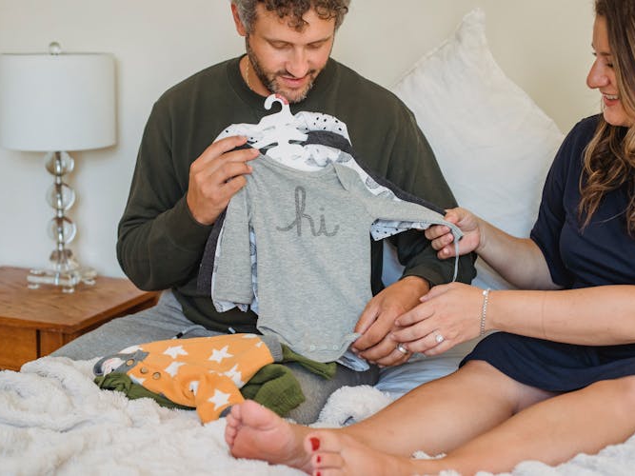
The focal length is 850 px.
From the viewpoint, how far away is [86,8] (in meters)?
2.48

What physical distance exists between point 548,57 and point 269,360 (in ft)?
3.96

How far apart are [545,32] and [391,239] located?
2.45 ft

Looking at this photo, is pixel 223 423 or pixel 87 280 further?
pixel 87 280

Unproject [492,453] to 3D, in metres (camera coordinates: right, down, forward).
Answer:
(0.26, 0.31, 1.25)

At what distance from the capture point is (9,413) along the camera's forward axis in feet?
4.31

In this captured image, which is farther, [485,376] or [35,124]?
[35,124]

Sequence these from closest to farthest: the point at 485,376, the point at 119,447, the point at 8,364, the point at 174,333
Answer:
the point at 119,447 < the point at 485,376 < the point at 174,333 < the point at 8,364

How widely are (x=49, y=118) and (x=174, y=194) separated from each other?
1.97 ft

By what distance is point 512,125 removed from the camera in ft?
6.46

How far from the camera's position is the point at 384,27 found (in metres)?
2.28

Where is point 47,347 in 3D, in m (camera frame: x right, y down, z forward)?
(-0.69, 0.28, 2.15)

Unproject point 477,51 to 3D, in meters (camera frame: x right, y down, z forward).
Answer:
(0.38, -0.44, 2.01)

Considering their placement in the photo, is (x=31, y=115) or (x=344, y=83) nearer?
(x=344, y=83)

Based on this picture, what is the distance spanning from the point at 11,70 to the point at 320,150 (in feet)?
3.35

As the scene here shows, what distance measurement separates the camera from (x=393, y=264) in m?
1.93

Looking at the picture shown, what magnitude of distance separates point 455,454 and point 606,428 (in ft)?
0.81

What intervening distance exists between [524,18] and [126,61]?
1123 millimetres

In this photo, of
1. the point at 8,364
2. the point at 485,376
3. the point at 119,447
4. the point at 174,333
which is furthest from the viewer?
the point at 8,364

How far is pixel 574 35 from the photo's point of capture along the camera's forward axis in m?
2.18

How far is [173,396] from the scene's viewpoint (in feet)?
4.76

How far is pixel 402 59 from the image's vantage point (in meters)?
2.29

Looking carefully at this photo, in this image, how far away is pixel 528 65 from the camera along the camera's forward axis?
2.23m
